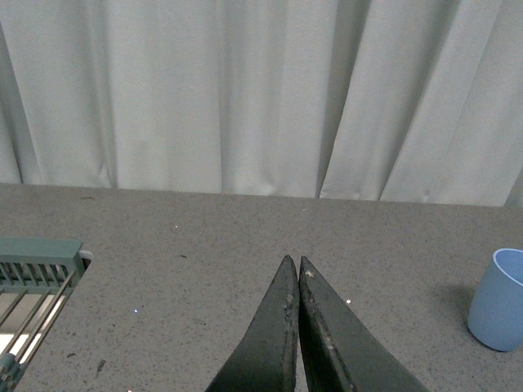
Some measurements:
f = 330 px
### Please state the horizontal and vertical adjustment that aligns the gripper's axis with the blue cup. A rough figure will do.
Pointing the fingers straight at the blue cup calls for a shift of 10 inches right and 9 inches down.

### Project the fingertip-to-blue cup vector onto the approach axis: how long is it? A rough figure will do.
Projected onto the approach axis, the distance from the fingertips to the blue cup comes to 7 inches.

